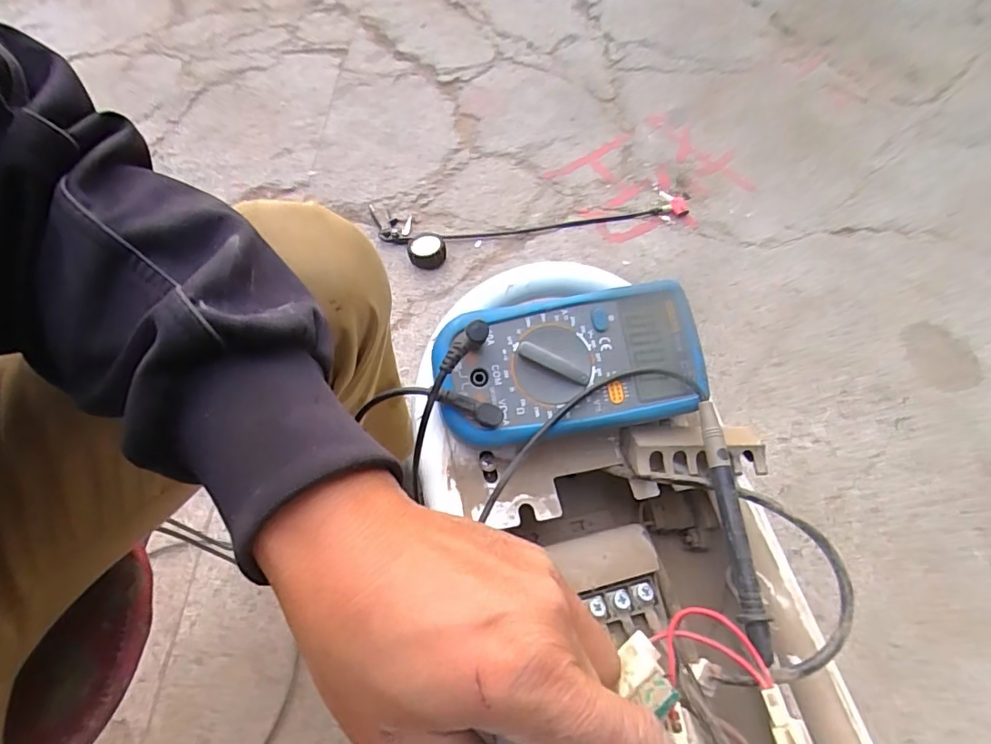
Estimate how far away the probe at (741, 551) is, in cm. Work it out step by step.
Opposite edges: (703, 400), (764, 664)
True size: about 11.9 cm
Apparent size = sqrt((764 - 703)^2 + (664 - 400)^2) = 271 px
Focal length: about 520 px
Depth = focal length * true size / apparent size = 520 * 11.9 / 271 = 22.8 cm
